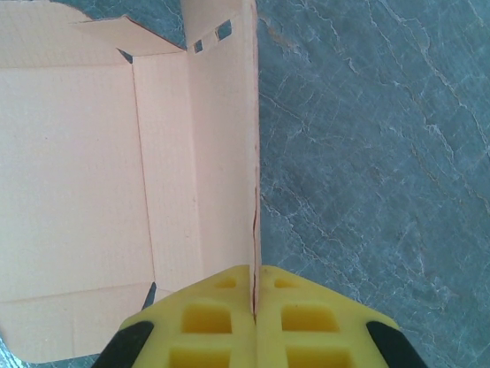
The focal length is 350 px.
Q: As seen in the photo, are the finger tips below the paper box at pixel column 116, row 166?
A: yes
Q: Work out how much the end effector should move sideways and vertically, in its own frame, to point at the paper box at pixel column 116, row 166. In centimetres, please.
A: 8.5 left, 2.4 down
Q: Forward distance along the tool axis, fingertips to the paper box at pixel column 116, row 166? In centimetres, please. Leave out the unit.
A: 11.2
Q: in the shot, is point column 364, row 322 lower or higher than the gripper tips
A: lower
